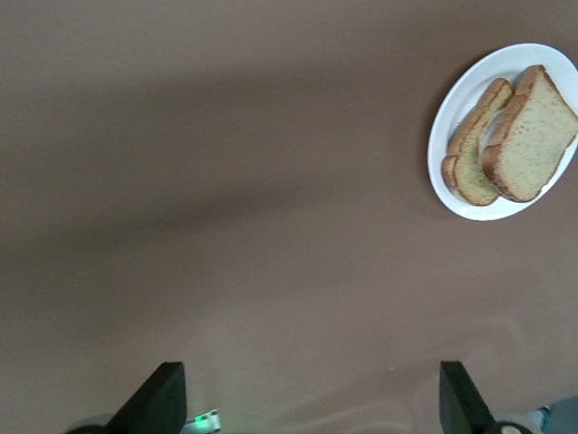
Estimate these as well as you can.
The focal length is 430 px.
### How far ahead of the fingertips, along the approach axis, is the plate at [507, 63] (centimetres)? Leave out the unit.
34.6

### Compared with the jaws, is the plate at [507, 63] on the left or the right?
right

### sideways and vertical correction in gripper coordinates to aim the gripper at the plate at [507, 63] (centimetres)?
right by 20.0 and up by 19.7

